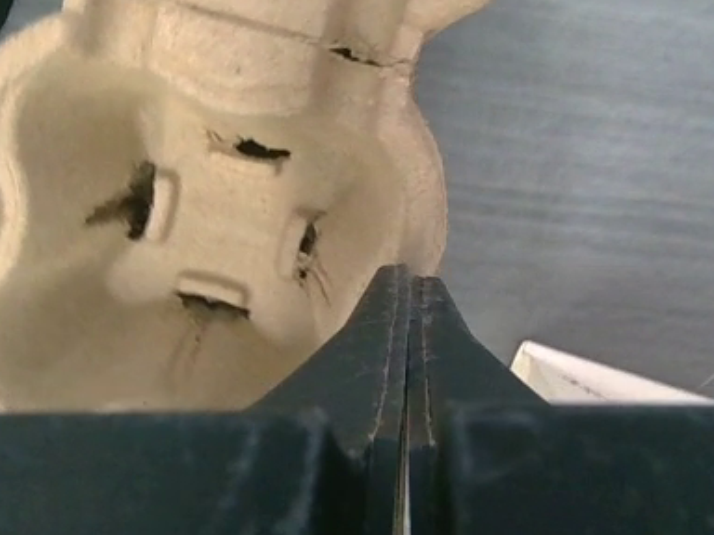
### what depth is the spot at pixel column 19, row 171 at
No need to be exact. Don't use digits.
fifteen centimetres

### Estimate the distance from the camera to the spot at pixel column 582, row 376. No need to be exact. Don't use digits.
twenty-four centimetres

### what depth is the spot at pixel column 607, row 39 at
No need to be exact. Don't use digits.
twenty centimetres

